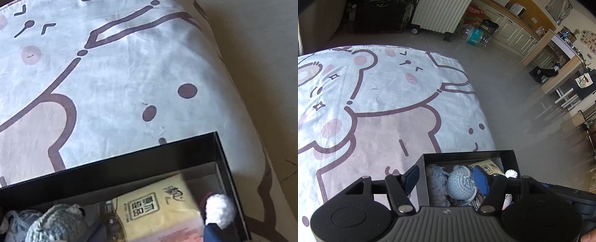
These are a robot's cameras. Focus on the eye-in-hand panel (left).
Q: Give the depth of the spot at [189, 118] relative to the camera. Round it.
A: Somewhere near 31 cm.
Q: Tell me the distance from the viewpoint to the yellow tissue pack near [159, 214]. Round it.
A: Roughly 22 cm.
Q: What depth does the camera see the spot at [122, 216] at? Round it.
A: The camera is 23 cm from the spot at [122, 216].
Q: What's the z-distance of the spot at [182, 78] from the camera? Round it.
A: 34 cm or so.
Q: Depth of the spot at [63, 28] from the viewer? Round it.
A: 44 cm, roughly.
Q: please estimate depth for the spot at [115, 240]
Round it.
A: 21 cm or so.
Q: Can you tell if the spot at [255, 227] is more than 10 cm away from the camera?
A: Yes
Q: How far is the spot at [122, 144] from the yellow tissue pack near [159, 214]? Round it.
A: Close to 10 cm.
